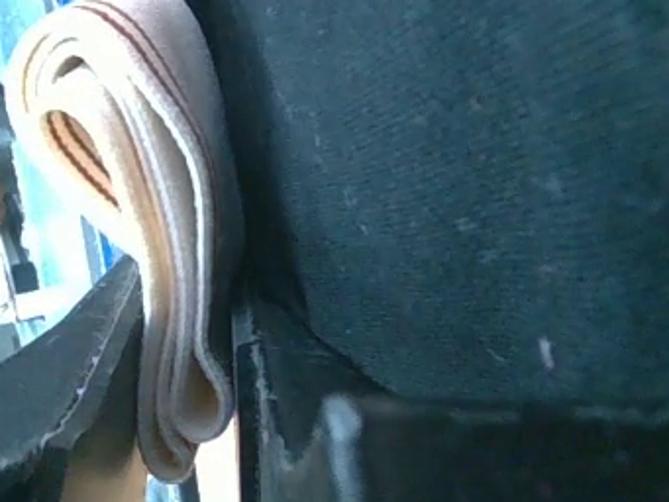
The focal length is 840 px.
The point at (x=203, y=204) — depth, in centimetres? 11.5 centimetres
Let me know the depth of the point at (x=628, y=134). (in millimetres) 63 millimetres
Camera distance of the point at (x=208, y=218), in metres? 0.116 metres
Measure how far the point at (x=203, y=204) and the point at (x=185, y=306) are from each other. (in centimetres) 1.4 centimetres
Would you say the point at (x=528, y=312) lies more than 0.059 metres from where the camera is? yes
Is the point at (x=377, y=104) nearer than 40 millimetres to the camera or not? no
